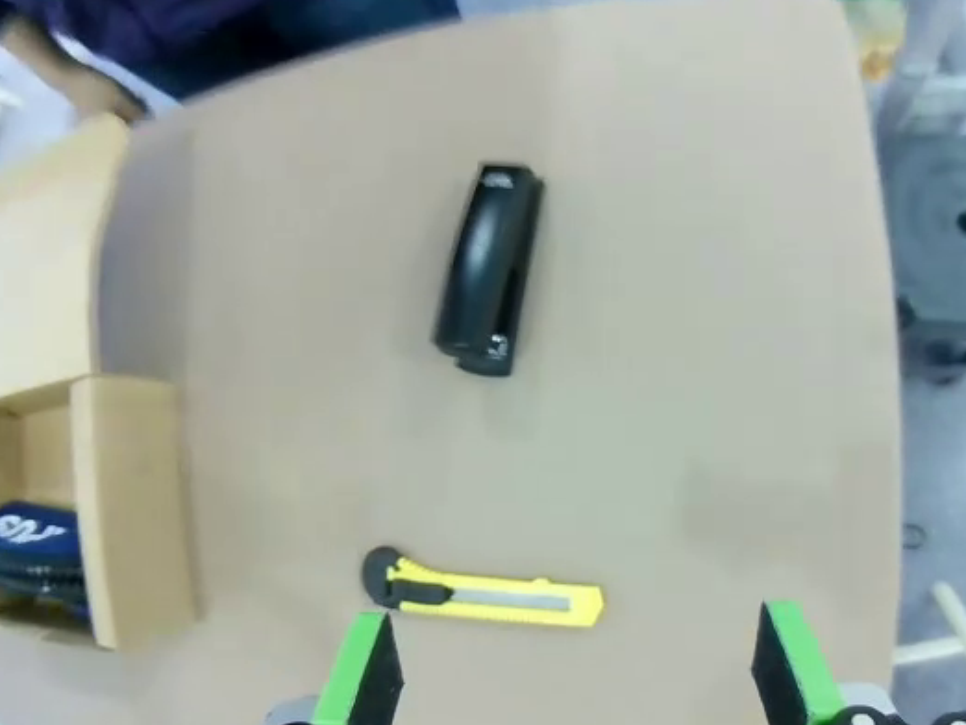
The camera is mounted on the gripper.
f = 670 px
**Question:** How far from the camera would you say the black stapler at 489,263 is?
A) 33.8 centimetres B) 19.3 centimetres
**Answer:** A) 33.8 centimetres

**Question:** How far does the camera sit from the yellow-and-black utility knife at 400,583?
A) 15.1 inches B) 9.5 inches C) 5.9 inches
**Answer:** A) 15.1 inches

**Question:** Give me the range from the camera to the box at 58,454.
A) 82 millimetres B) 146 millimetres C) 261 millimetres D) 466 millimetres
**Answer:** D) 466 millimetres

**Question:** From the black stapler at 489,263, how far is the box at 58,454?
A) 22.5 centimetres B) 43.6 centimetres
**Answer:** B) 43.6 centimetres

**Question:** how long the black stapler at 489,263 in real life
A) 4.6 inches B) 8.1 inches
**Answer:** A) 4.6 inches

